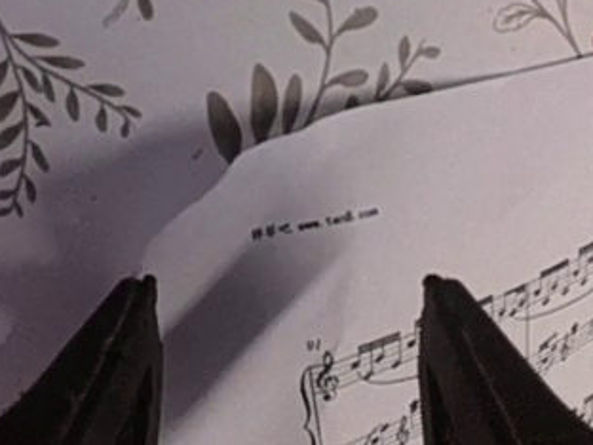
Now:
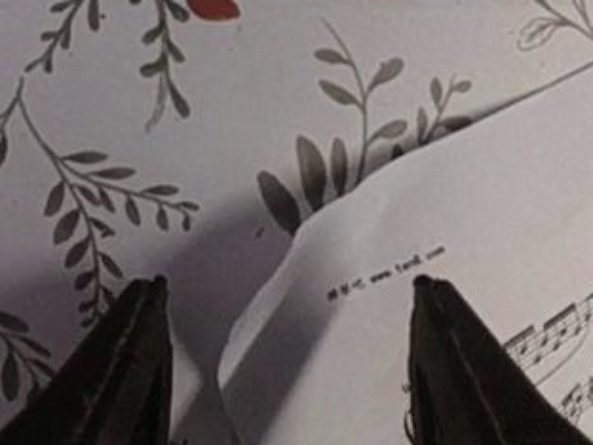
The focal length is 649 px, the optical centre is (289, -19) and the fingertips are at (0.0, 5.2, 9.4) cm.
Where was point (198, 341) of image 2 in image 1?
[112, 251]
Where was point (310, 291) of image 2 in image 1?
[235, 225]
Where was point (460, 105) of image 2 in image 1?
[424, 70]
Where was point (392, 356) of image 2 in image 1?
[306, 311]
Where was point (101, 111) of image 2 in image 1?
out of view
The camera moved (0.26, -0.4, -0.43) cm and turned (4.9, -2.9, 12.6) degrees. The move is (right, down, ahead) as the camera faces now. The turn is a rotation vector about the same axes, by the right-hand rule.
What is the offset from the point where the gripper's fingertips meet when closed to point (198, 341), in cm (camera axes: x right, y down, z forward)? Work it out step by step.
Same point in image 1: (112, 251)
Lens distortion: large, but it mostly cancels out here
Corrected for the turn = (112, 251) rotated by (-4.9, 2.9, -12.6) degrees = (211, 345)
Parallax in x = 211 - 198 = 13 px
Pixels from centre = 211 - 289 = -78 px
Depth = (focal length * move right - pixels from centre * move ahead) / parallax = (649 * 0.26 - (-78) * (-0.43)) / 13 = (168.74 - 33.54) / 13 = 135.2 / 13 = 10.4 cm
Right of the camera ≈ -1.6 cm
Down from the camera ≈ 6.4 cm
Offset = (right, down, depth) - fingertips = (-1.6, 6.4, 10.4) - (0.0, 5.2, 9.4) = (-1.6, 1.2, 1.0) cm
If I closed now, would that point be between the fingertips? maybe
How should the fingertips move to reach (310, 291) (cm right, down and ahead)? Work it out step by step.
Same point in image 1: (235, 225)
Lens distortion: too large to triangulate
Depth ≈ 10.8 cm
Right of the camera ≈ 0.4 cm
Down from the camera ≈ 5.6 cm
Offset = (right, down, depth) - fingertips = (0.4, 5.6, 10.8) - (0.0, 5.2, 9.4) = (0.4, 0.4, 1.4) cm
If I closed now, would that point be between the fingertips? maybe
